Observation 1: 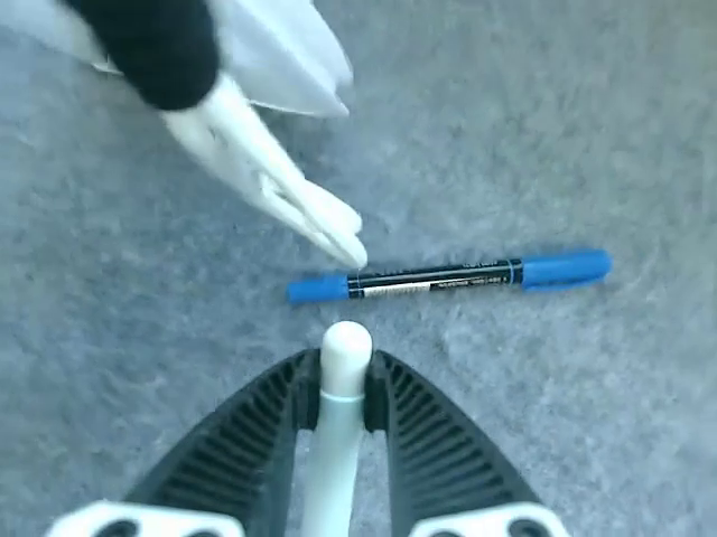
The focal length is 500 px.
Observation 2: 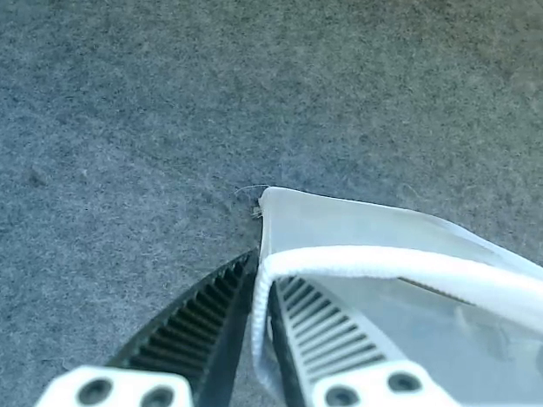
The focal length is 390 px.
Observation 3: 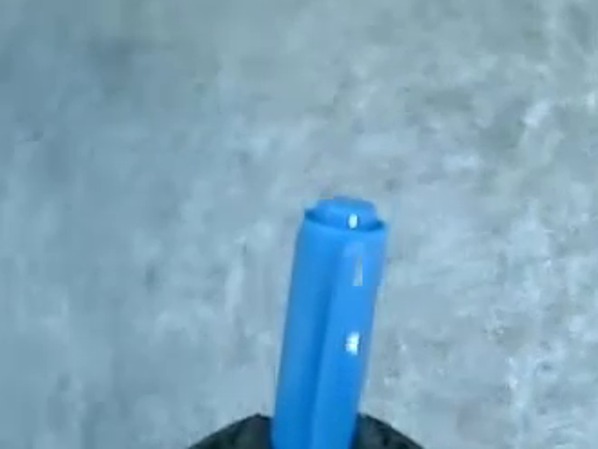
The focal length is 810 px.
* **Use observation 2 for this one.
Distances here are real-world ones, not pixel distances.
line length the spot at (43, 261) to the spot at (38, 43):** 16.8cm
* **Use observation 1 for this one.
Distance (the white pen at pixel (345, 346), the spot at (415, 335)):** 10.1cm
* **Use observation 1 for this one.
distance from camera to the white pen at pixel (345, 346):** 12.3cm
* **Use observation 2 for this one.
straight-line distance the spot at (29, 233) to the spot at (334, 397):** 26.7cm
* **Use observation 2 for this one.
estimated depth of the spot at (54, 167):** 28.4cm
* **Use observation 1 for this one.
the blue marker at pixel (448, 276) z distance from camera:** 21.8cm
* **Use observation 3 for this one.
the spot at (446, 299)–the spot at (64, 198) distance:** 8.3cm
